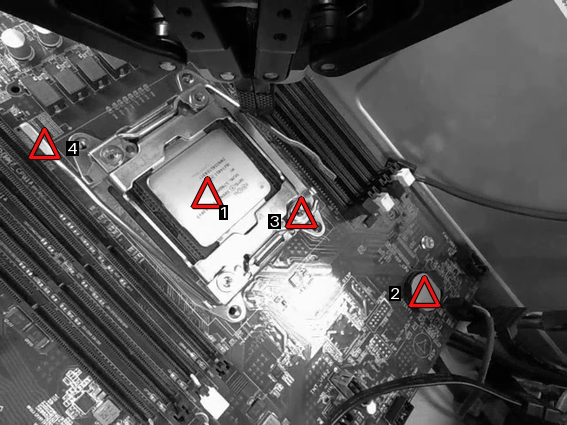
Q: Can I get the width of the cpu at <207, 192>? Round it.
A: 0.04 m
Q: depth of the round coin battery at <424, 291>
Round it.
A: 0.18 m
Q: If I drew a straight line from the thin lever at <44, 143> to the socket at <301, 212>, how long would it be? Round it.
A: 0.11 m
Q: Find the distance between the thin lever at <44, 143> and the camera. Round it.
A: 0.13 m
